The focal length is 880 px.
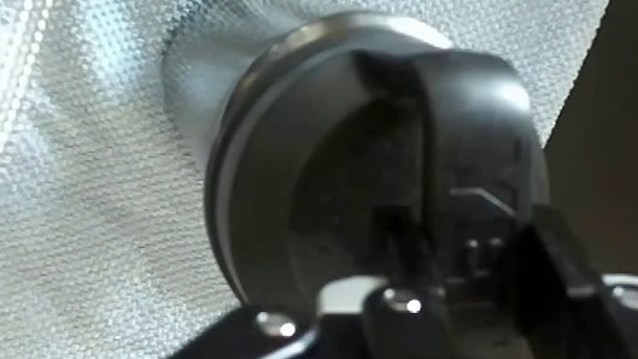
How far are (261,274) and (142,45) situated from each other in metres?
0.242

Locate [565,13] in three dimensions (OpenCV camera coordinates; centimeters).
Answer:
(13.2, -8.9, 47.6)

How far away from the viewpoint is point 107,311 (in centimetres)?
45.2

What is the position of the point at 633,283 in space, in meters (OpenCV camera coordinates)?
(0.047, 0.016, 0.133)

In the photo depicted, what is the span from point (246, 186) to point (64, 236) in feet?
0.838

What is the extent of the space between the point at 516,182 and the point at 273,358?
0.278 feet

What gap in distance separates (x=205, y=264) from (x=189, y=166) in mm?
54

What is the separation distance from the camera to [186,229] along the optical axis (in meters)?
0.451

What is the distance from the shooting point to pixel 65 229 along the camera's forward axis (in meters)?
0.435

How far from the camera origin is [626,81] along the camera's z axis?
498mm

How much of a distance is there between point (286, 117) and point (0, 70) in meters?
0.252

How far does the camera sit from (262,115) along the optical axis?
0.682ft

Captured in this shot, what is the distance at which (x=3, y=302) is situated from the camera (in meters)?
0.438

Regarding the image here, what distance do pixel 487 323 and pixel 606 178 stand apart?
355 mm

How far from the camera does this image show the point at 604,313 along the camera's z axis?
0.125 metres

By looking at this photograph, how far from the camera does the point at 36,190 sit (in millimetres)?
427

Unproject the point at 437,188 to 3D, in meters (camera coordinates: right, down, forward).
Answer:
(0.024, 0.002, 0.179)

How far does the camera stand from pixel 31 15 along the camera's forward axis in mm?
409
